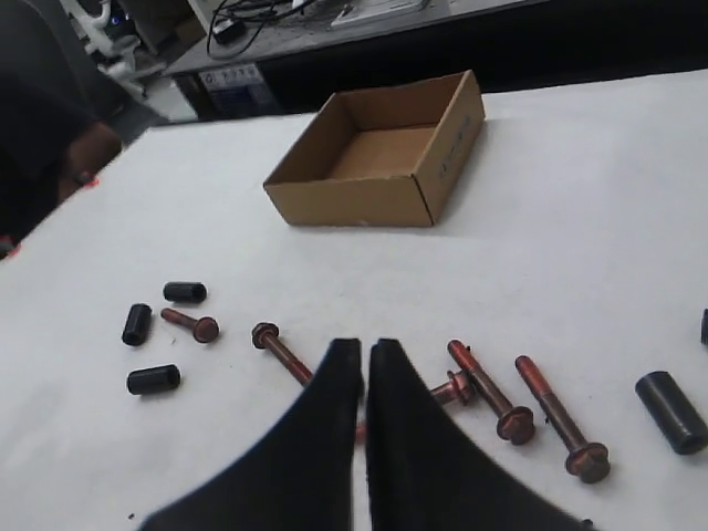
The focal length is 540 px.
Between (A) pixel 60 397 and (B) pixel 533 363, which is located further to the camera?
(A) pixel 60 397

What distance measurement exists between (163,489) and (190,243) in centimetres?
25.8

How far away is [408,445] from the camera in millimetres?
79

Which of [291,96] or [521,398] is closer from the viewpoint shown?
[521,398]

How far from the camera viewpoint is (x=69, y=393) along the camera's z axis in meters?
0.437

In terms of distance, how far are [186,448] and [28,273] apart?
396 mm

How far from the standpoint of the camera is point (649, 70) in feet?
1.598

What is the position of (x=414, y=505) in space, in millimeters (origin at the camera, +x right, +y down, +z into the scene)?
(6, 32, 66)

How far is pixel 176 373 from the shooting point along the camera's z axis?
1.288 feet

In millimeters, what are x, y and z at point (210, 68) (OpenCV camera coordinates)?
(-216, -252, 786)

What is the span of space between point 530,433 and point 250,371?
0.195m

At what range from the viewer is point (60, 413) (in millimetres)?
423

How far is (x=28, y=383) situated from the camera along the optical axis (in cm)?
46.8

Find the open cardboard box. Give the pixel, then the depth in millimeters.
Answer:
[382,149], 532 millimeters

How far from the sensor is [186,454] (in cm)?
34.8

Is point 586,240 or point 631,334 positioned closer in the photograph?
point 631,334

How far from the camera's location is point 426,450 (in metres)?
0.077

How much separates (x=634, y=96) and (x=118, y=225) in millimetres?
544
